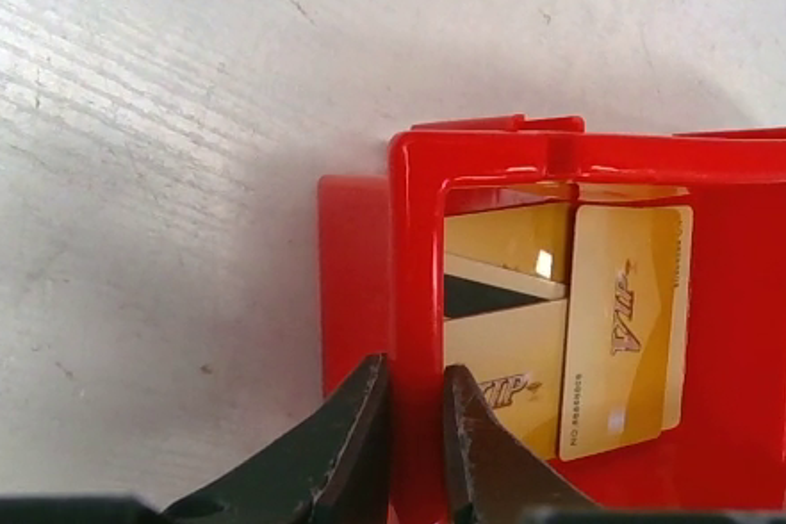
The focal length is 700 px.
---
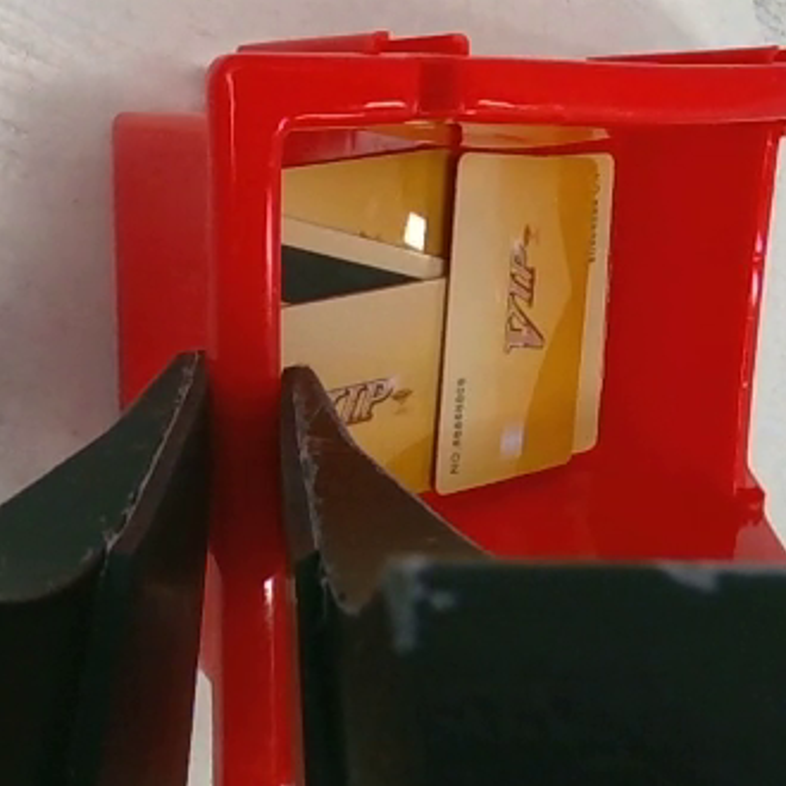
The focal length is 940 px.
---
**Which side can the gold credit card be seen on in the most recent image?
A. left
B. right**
B.

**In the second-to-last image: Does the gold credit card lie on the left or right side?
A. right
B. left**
A.

